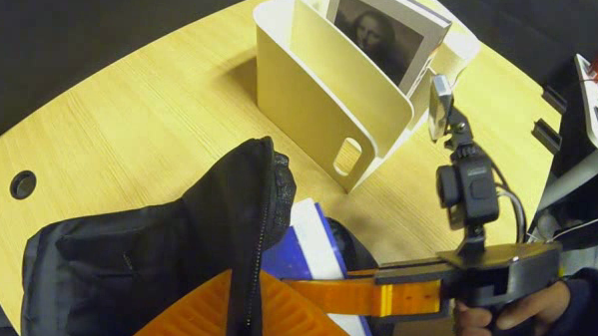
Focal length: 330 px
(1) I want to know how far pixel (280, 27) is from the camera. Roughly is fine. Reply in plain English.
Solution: Measured from the camera, pixel (280, 27) is 16 inches away.
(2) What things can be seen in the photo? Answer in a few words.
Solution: Bag, file holder, picture of a woman, table, hand-held gripper, hand
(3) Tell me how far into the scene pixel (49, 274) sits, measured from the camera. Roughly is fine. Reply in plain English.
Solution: The photo places pixel (49, 274) at a depth of 11 inches.
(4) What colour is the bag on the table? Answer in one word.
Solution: Black
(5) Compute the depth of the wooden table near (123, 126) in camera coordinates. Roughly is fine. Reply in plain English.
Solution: In camera coordinates, the wooden table near (123, 126) has a depth of 18 inches.
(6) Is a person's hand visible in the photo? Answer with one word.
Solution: Yes
